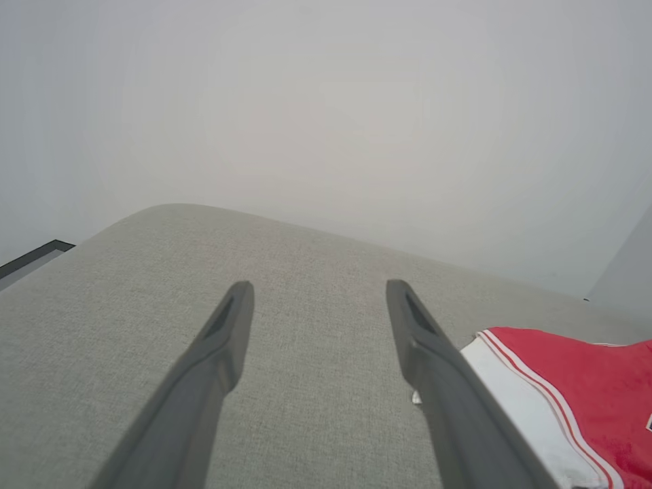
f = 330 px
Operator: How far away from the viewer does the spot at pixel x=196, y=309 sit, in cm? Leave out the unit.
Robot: 31
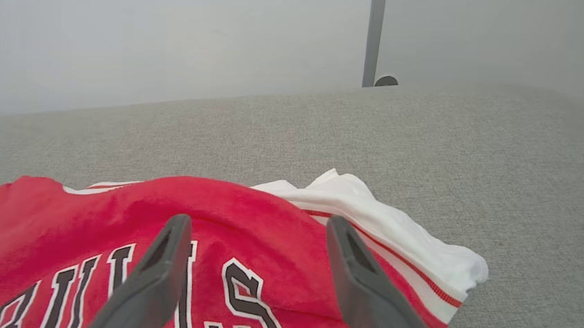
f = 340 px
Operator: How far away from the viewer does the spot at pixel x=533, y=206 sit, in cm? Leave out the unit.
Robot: 26
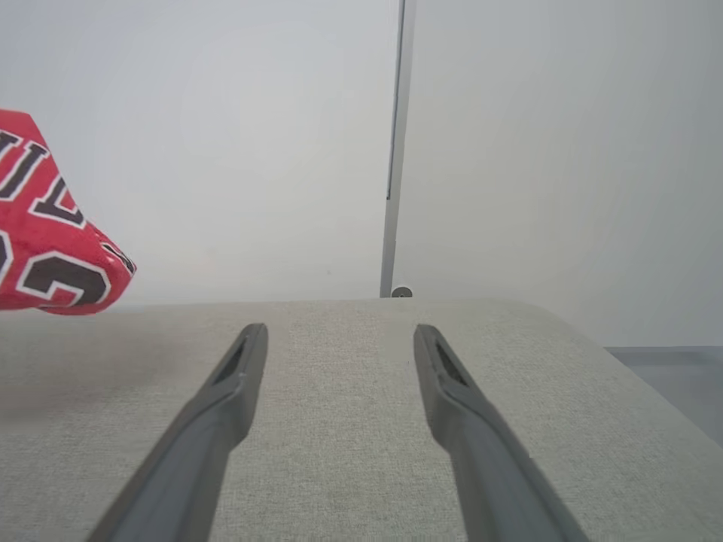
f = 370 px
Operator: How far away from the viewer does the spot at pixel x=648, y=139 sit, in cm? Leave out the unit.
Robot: 69
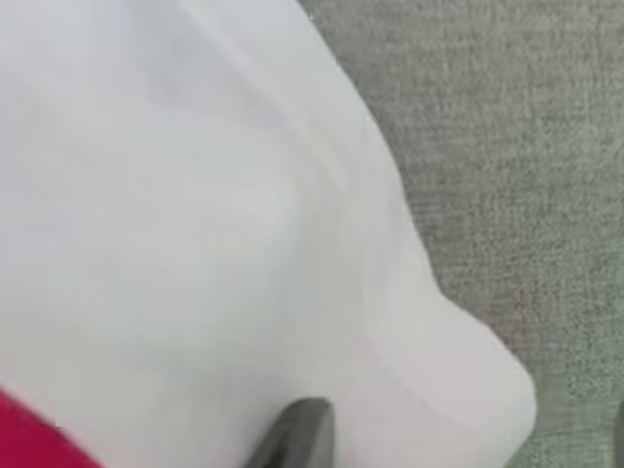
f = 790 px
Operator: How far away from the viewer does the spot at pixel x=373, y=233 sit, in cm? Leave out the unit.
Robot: 12
